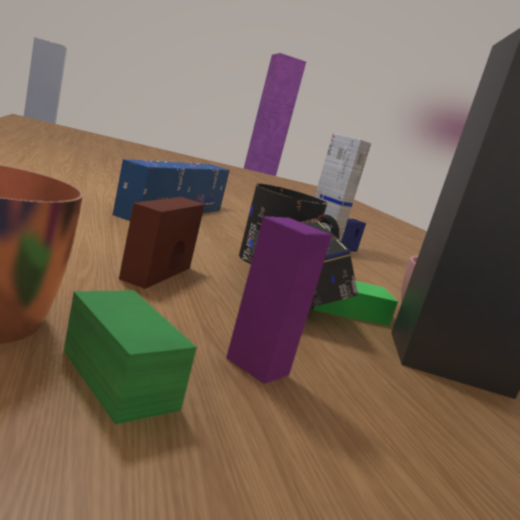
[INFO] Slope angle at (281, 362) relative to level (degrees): 90
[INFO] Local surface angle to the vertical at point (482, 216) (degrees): 0
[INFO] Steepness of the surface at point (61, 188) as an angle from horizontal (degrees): 89
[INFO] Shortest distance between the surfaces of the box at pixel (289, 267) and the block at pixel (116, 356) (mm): 58
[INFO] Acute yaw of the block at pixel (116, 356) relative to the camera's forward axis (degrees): 43
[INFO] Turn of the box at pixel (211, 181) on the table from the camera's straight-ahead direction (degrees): 16
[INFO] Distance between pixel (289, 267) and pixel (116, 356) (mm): 108
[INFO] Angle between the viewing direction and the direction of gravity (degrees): 76
